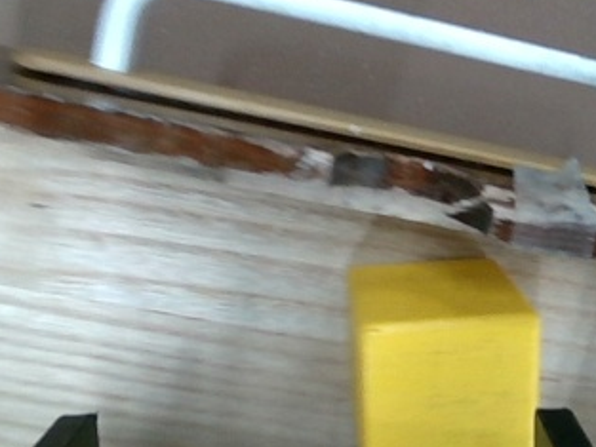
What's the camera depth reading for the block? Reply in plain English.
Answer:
It's about 7.3in away.
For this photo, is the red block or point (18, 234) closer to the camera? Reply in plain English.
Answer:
I don't see any red block in this image.
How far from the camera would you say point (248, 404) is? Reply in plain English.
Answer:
Roughly 9.9in.
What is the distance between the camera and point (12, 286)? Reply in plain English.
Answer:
Somewhere near 9.4in.
